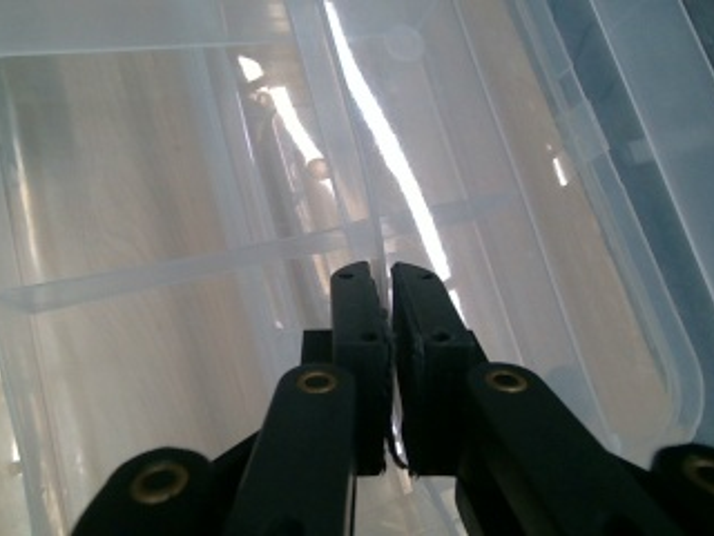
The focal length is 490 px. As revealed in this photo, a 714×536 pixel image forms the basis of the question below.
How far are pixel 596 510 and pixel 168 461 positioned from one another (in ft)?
0.155

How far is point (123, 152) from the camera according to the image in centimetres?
26.4

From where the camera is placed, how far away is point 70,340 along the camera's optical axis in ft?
0.773

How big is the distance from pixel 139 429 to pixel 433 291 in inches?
8.00

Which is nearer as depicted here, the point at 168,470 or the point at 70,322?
the point at 168,470

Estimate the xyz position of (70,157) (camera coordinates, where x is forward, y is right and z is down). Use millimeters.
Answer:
(254, -154, -59)

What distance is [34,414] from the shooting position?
0.730 ft

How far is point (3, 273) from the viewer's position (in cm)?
23.1

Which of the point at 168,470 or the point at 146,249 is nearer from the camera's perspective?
the point at 168,470

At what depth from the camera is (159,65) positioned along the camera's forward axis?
0.280 metres

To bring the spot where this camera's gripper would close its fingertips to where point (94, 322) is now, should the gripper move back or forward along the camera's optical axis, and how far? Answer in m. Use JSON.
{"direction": "forward", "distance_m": 0.129}

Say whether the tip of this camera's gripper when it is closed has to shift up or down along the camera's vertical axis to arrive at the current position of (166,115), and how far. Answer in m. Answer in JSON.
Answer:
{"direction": "up", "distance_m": 0.095}

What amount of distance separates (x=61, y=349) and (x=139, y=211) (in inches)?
3.19

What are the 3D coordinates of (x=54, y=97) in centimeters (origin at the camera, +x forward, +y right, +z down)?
(25.8, -16.5, -9.3)

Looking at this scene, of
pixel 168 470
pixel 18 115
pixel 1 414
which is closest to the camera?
pixel 168 470

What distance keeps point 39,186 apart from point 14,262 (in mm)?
42

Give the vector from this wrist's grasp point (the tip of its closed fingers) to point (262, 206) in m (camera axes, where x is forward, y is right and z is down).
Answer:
(0.165, -0.060, -0.042)

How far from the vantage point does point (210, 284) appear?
26.5 cm

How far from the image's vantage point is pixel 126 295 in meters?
0.249

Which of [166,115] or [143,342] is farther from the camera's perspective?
[166,115]

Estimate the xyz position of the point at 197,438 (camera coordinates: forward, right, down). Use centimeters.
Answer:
(24.6, -8.2, 8.8)

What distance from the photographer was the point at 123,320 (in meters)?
0.246

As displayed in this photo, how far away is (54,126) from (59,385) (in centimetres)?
13.7

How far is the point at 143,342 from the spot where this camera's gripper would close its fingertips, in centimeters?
18.0

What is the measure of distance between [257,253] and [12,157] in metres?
0.136

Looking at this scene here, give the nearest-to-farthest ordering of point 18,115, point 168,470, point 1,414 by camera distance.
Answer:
point 168,470 → point 1,414 → point 18,115

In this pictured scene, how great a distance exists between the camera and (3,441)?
0.217 meters
